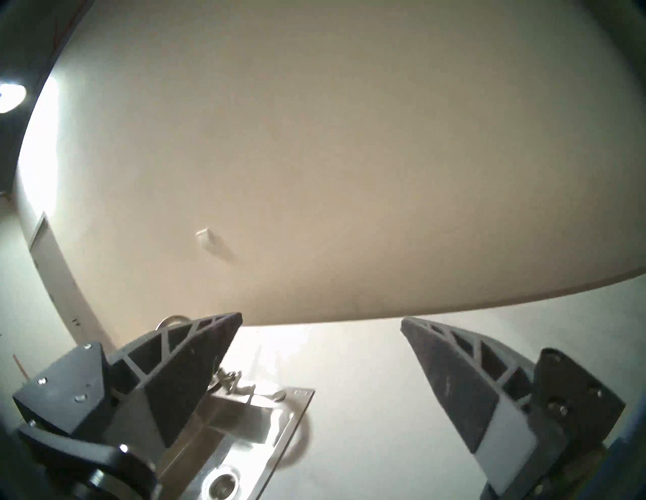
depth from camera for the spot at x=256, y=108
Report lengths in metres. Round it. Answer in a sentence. The spot at x=256, y=108 lies at roughly 0.83 meters from the camera.
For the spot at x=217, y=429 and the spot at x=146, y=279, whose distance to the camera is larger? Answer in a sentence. Comparing the spot at x=217, y=429 with the spot at x=146, y=279, the object at greater depth is the spot at x=146, y=279.
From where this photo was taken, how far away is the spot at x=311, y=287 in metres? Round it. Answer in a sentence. Seen from the camera, the spot at x=311, y=287 lies at a depth of 1.05 meters.
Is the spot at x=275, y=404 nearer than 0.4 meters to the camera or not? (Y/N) N.
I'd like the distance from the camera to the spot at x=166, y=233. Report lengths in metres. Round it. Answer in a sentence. The z-distance from the camera to the spot at x=166, y=233 is 1.20 meters.
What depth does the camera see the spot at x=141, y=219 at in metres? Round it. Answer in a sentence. In camera coordinates, the spot at x=141, y=219 has a depth of 1.22 meters.
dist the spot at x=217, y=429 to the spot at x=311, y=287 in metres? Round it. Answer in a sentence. A string stretched from the spot at x=217, y=429 to the spot at x=311, y=287 would measure 0.62 meters.
